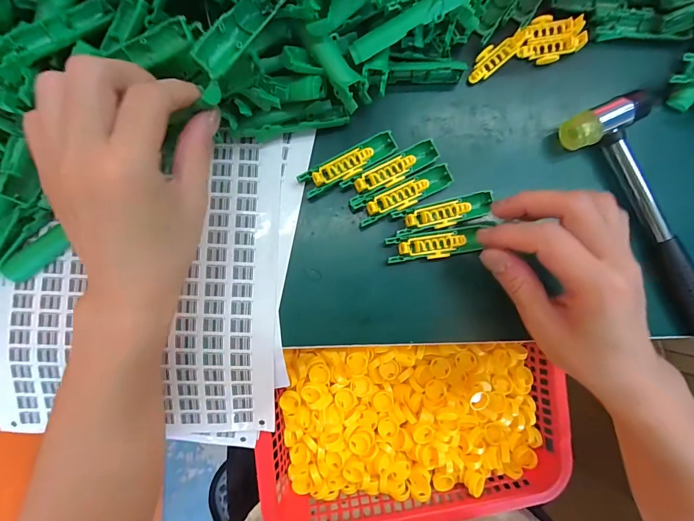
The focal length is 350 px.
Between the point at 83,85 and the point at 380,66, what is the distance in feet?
0.582

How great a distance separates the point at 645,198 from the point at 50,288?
0.447 metres

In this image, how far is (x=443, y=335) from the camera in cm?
26.4

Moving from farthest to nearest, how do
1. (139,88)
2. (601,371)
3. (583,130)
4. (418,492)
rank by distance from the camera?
(418,492) → (583,130) → (601,371) → (139,88)

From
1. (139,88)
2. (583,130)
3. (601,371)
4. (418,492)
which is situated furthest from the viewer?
(418,492)

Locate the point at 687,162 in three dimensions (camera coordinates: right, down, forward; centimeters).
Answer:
(28.2, -8.1, 29.0)

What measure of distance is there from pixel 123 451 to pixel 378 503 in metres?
0.228

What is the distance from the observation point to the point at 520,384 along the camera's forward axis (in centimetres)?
34.8

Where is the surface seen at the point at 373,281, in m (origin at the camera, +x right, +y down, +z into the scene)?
(0.021, 0.016, 0.269)

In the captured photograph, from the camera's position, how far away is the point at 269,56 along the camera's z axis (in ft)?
0.797

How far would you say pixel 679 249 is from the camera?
0.256 m

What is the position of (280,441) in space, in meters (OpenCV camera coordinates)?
(-0.061, 0.165, 0.321)

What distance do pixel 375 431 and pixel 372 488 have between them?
0.052 m

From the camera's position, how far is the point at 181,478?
0.950 metres

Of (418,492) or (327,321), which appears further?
(418,492)

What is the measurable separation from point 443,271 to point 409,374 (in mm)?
126

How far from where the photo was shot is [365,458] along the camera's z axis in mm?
323

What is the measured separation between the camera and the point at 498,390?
34.0cm

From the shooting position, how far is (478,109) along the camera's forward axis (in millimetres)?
278

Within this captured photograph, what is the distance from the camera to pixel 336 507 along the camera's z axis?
0.325 m

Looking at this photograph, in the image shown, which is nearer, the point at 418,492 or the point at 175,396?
the point at 175,396

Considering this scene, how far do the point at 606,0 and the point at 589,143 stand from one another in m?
0.124

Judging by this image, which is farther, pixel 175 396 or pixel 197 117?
pixel 175 396
